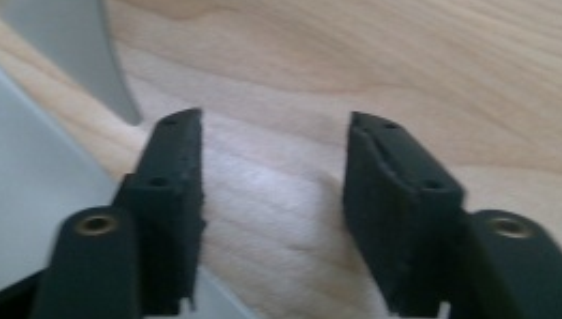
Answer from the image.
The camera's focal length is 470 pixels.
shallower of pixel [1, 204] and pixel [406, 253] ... Pixel [406, 253].
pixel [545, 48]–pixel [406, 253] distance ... 10.4 cm.
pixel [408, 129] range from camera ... 12.6 cm.
